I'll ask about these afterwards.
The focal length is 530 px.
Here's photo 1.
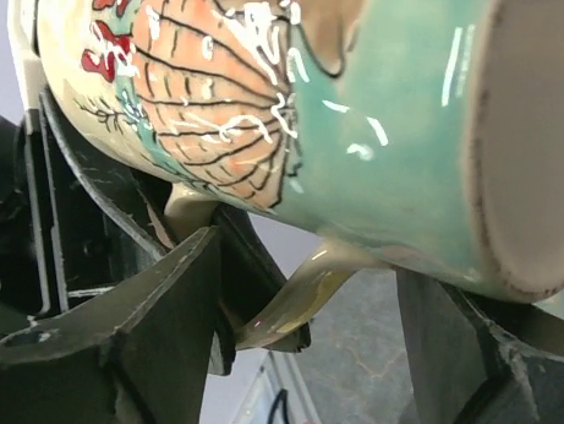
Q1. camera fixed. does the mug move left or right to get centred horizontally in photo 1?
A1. left

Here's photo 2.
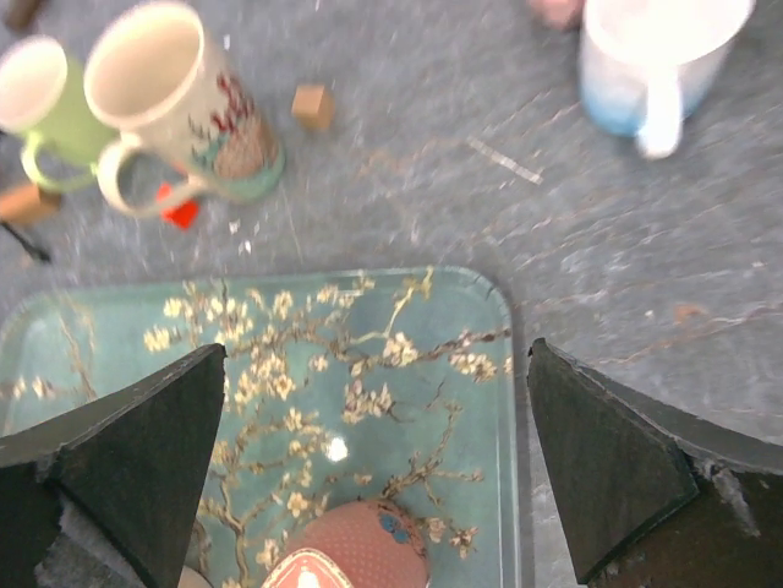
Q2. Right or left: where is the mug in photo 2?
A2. left

